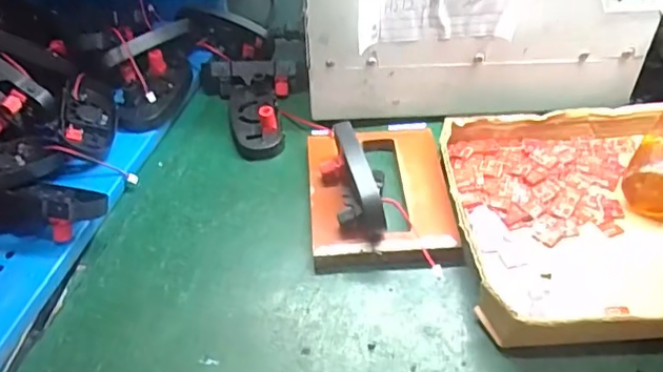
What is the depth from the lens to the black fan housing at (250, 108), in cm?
62.4
